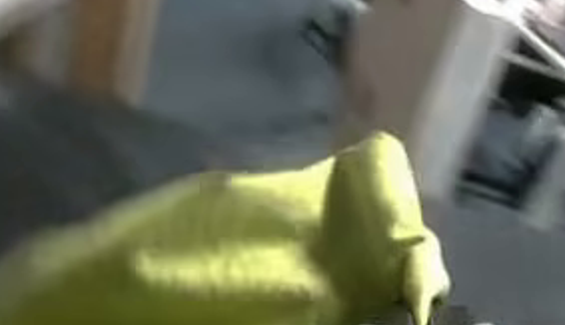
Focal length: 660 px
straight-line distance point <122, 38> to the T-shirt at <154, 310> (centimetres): 82.7
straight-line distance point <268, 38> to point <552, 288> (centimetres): 309.7
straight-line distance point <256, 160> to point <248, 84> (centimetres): 235.3
